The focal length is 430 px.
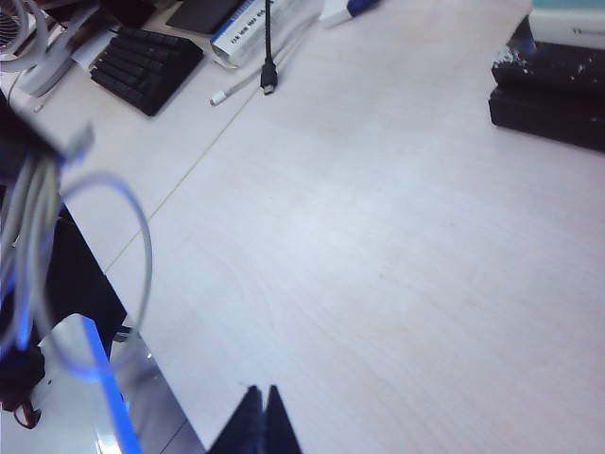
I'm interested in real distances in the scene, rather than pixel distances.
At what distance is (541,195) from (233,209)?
289 millimetres

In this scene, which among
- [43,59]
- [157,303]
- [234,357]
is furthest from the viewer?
[43,59]

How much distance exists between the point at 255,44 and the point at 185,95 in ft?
0.458

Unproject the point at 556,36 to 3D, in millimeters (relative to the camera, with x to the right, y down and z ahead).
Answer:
(155, -118, 268)

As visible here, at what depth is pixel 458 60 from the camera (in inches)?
15.24

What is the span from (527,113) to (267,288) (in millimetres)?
239

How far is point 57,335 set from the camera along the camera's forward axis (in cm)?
51.6

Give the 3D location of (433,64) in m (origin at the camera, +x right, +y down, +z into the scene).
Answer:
(0.117, -0.150, 0.402)

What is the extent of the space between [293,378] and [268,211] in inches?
6.65

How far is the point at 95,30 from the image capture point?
120.7 centimetres

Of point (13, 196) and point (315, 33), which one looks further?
point (315, 33)

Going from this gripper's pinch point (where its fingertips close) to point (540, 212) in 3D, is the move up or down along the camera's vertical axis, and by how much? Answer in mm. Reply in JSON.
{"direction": "up", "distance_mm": 46}

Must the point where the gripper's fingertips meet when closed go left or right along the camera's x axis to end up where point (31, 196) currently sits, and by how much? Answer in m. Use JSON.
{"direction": "left", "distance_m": 0.078}

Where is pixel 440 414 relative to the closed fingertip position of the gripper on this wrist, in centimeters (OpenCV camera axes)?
(8.5, 7.1, 15.3)

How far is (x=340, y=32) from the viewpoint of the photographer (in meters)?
0.517

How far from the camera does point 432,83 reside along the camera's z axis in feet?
1.278

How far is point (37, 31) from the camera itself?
1.187 metres

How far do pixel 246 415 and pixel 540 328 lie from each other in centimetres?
21.5

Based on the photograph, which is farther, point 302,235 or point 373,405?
point 302,235

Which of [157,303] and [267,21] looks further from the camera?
[267,21]

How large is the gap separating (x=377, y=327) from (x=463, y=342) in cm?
5.8

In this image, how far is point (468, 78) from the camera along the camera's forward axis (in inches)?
14.56

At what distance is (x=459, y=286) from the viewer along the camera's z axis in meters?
0.280

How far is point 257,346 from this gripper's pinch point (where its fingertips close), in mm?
257

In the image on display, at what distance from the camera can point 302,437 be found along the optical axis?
28.5cm

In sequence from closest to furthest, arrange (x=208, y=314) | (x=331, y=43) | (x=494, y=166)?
1. (x=494, y=166)
2. (x=208, y=314)
3. (x=331, y=43)

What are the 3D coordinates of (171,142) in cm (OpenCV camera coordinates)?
(-19.4, -11.9, 61.3)
